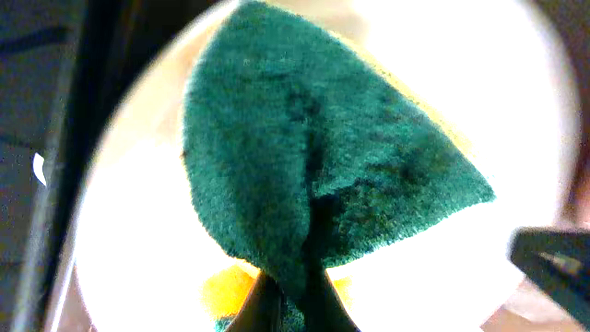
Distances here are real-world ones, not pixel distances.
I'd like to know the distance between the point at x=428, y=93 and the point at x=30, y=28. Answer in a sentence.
In the real scene, the point at x=428, y=93 and the point at x=30, y=28 are separated by 0.131 m, point to point.
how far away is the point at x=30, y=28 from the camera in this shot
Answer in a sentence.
The distance between the lens and the point at x=30, y=28 is 0.080 m.
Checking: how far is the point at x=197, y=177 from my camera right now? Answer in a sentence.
From where the picture was taken, the point at x=197, y=177 is about 0.097 m away.
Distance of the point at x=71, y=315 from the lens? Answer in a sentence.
The z-distance from the camera to the point at x=71, y=315 is 0.117 m.
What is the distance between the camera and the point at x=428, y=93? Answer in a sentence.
From where the picture was taken, the point at x=428, y=93 is about 0.120 m away.
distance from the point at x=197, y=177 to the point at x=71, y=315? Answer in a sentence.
In the real scene, the point at x=197, y=177 and the point at x=71, y=315 are separated by 0.081 m, point to point.
